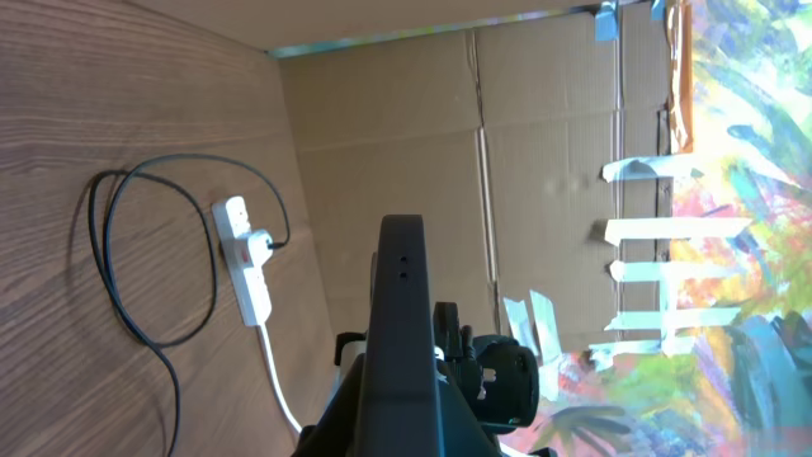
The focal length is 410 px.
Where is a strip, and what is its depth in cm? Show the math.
Location: (675, 227)
Edge pixels: (605, 233), (750, 222)
Span in the image = sqrt((750 - 605)^2 + (233 - 222)^2) = 145 px
Actual span: about 33.5 cm
Distance = focal length * actual span / span in the image = 410 * 33.5 / 145 = 94.7 cm
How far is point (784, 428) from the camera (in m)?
1.11
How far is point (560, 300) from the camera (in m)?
1.04
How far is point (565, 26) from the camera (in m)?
0.88
